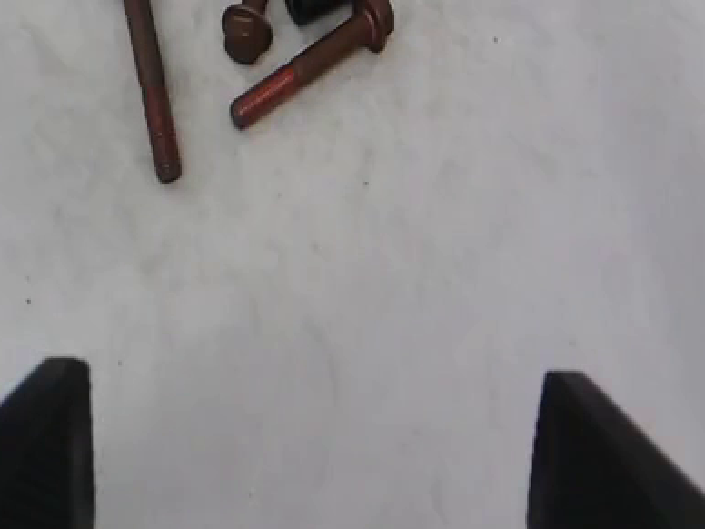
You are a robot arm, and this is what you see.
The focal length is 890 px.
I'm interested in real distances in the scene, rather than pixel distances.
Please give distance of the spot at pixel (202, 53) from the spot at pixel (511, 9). about 118 millimetres
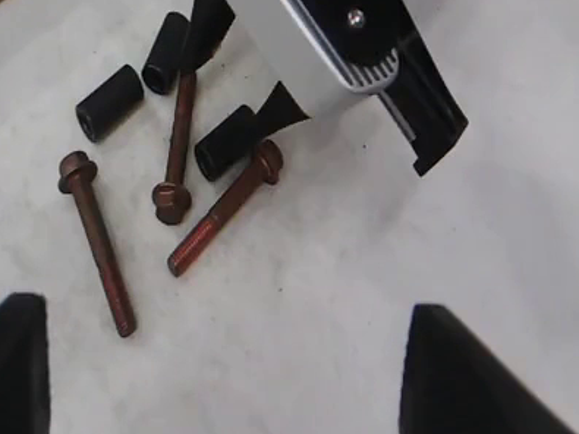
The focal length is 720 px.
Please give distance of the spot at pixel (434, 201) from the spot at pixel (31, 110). about 183 millimetres
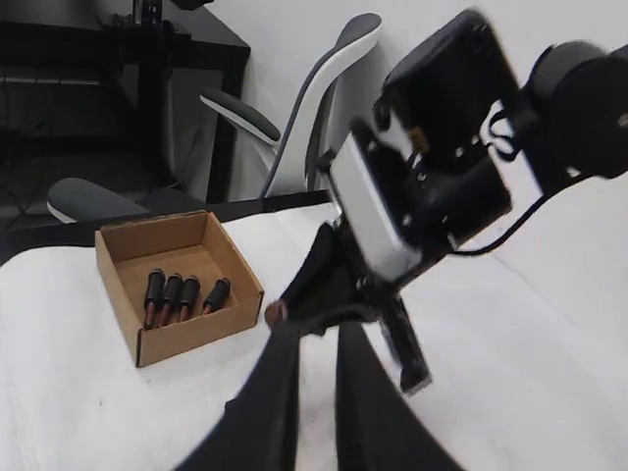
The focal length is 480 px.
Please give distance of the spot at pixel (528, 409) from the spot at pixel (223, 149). about 1158 millimetres
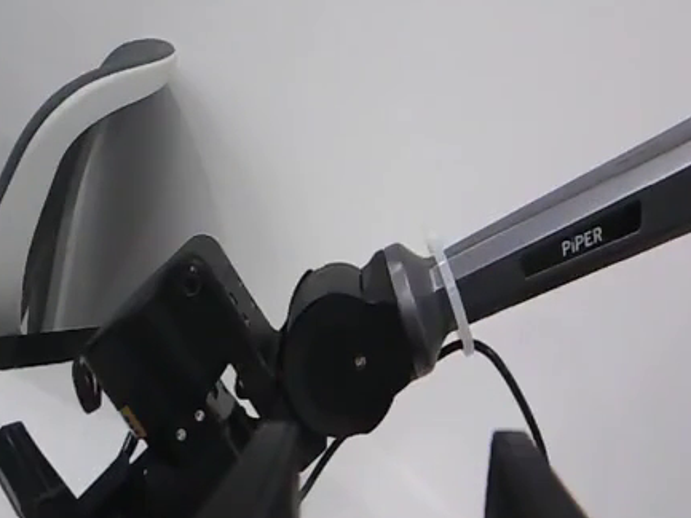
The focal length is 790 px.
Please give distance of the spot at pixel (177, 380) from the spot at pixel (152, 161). about 599 millimetres
